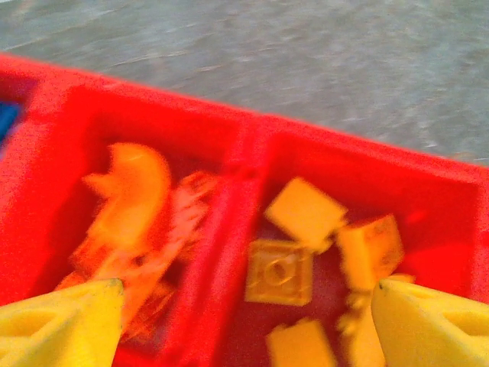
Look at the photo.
(1) Does the part of the red tray at (x=77, y=112) fall inside the right half of the frame?
Solution: no
(2) If this photo were flipped top to bottom, which half would the part of the red tray at (x=77, y=112) appear in, right or left?
Solution: left
